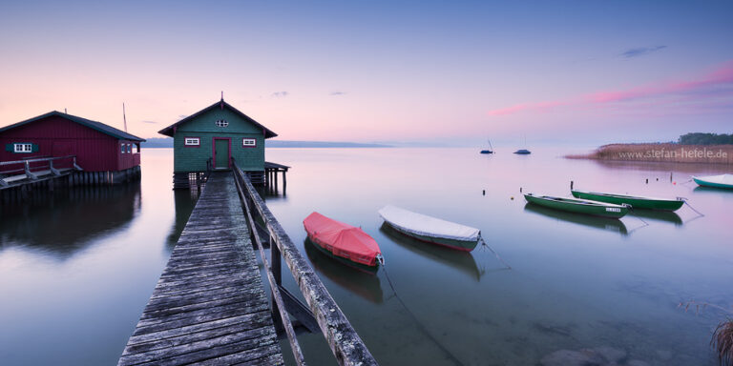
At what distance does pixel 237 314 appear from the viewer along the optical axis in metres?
4.55

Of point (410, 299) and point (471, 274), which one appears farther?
point (471, 274)

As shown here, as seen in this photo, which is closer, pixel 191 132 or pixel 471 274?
pixel 471 274

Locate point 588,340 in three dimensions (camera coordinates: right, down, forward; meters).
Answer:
(6.04, 4.30, 8.51)

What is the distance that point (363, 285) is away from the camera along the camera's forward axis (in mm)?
11688

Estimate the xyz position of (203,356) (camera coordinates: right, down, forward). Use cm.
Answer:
(-191, 204, 367)

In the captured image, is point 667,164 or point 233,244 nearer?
point 233,244

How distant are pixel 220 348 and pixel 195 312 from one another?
43.1 inches

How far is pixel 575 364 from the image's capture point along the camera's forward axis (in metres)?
7.51

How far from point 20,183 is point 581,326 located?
1194 inches

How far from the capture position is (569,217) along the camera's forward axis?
76.5 feet

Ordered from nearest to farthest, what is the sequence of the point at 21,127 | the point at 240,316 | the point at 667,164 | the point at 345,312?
1. the point at 240,316
2. the point at 345,312
3. the point at 21,127
4. the point at 667,164

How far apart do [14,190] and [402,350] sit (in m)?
31.5

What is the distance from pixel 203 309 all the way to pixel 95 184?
105 ft

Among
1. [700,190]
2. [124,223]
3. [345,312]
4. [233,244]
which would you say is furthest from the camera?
[700,190]

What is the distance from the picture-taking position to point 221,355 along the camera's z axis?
3684 mm

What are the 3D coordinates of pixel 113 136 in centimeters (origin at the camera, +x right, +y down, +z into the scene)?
(-2185, -399, 2697)

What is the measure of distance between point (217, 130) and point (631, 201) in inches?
1382

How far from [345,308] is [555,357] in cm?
590

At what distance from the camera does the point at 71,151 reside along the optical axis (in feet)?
86.3

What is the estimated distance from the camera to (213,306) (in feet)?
15.7

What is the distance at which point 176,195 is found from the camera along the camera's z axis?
27.2 metres

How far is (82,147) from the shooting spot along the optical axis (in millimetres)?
26547
